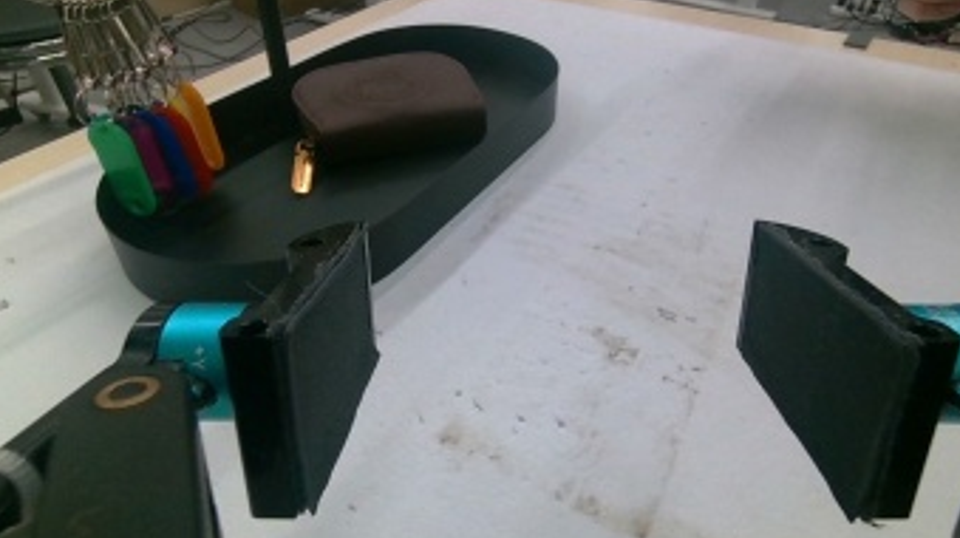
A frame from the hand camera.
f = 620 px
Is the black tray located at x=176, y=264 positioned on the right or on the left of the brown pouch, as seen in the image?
left
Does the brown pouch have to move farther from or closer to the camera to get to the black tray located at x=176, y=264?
closer
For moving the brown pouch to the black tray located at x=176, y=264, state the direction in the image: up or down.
down
